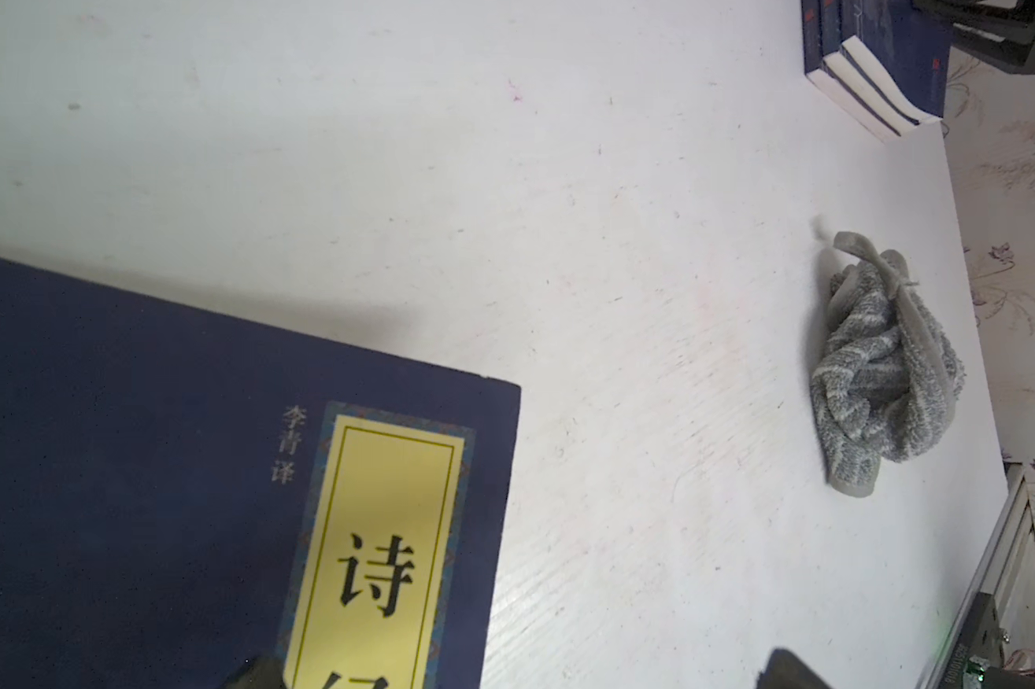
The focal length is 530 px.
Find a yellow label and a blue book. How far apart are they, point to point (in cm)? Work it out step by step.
Yellow label: at (369, 597), depth ≈ 12.2 cm
Blue book: at (96, 486), depth ≈ 10.3 cm
Offset in the image plane ≈ 5.5 cm
Depth offset = 12.2 − 10.3 = 1.9 cm
Distance = √(offset in the image plane² + depth offset²) = √(5.5² + 1.9²) = 5.8 cm
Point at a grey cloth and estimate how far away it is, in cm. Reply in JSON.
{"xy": [888, 377], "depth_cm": 29.8}
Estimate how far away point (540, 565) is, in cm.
18.4
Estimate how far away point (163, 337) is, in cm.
11.0
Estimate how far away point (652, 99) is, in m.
0.240
